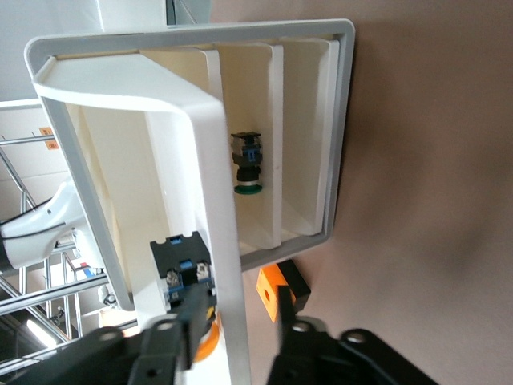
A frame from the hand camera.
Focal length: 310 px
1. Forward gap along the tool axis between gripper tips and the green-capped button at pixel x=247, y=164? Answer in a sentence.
The green-capped button at pixel x=247, y=164 is 0.233 m ahead.
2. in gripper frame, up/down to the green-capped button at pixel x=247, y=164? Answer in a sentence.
Offset is 0.081 m up.
